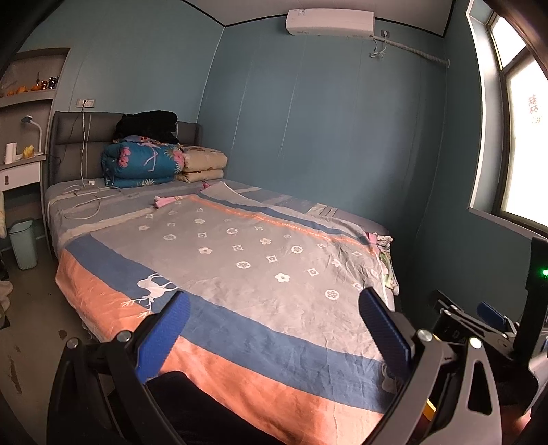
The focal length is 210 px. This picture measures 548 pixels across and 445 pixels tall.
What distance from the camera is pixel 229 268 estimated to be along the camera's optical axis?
641mm

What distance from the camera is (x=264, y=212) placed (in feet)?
3.695

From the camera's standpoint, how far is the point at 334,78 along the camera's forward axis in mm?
1544

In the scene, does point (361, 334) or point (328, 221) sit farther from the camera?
point (328, 221)

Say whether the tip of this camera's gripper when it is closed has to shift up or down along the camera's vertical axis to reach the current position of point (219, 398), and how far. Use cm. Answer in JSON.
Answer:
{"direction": "down", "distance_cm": 22.3}

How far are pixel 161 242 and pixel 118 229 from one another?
235 mm

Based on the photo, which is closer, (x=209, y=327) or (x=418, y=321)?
(x=209, y=327)

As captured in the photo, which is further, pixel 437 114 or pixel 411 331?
pixel 437 114

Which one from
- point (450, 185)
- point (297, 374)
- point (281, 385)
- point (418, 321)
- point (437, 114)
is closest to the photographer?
point (281, 385)

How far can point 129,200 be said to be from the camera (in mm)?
1042

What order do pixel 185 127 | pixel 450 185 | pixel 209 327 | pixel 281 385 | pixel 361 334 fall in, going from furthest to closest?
pixel 185 127, pixel 450 185, pixel 361 334, pixel 209 327, pixel 281 385

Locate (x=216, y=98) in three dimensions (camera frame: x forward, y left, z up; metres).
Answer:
(2.145, 0.711, 1.662)

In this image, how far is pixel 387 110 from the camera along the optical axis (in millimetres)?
1428

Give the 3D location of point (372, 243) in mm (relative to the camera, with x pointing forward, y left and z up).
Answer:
(1014, -513, -58)

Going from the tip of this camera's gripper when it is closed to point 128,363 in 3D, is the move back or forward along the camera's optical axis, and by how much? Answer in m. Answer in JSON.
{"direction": "back", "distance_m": 0.078}

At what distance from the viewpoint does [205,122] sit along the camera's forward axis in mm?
2294

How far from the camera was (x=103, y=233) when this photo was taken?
0.627 metres

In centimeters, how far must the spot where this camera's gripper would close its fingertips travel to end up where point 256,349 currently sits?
30.5

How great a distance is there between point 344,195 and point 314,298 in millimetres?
1442

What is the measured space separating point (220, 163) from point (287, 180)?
0.735m

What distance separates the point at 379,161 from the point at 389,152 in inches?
5.11

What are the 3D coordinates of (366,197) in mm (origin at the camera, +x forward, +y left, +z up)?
(1724, -814, 313)

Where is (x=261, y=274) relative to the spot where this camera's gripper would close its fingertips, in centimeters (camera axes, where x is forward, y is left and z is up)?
(51.4, 3.8, -9.4)

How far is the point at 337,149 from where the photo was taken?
1735 millimetres

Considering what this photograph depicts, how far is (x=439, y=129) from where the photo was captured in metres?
1.248

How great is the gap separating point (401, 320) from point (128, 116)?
6.212ft

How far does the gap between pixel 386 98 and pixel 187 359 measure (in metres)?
2.138
